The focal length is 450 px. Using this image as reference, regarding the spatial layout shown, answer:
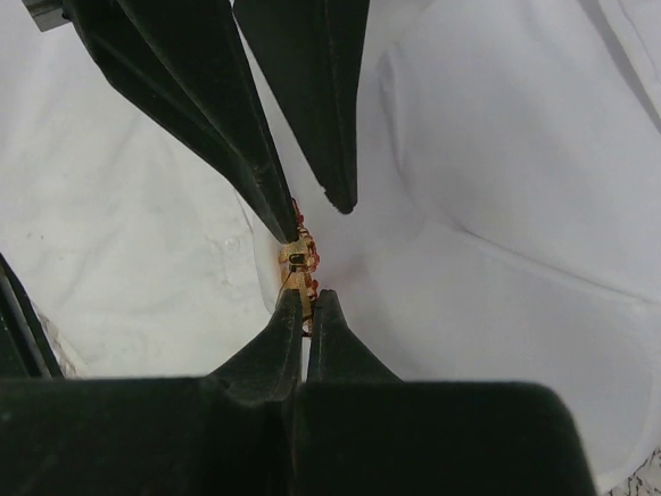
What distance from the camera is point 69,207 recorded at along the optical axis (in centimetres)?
30.4

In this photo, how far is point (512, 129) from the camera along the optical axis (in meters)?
0.215

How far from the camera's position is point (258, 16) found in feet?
0.417

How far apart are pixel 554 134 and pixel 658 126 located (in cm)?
4.6

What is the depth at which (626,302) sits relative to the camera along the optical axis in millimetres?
212

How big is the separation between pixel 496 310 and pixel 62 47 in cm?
33.6

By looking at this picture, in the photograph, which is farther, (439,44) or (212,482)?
(439,44)

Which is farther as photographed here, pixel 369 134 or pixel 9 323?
pixel 9 323

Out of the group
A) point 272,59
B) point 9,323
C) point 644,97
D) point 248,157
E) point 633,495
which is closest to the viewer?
point 248,157

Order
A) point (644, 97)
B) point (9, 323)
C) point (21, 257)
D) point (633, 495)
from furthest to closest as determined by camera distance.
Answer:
1. point (9, 323)
2. point (21, 257)
3. point (633, 495)
4. point (644, 97)

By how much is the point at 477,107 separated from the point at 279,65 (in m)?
0.124

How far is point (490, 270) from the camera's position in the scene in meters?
0.224

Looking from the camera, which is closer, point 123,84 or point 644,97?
point 123,84

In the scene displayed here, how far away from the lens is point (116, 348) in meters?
0.293

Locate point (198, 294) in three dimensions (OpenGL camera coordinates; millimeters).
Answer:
(-85, -30, -287)

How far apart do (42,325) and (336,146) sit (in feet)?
1.117

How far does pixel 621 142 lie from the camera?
209 mm

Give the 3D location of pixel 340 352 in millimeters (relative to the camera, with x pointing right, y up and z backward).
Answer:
(2, -21, -92)

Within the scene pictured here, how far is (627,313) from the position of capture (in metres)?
0.213

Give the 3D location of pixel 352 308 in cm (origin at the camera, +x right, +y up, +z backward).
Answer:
(1.2, -3.5, -25.5)

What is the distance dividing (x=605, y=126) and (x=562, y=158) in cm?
2.5

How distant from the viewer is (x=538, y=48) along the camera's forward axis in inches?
8.76

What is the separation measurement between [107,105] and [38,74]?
0.208 ft
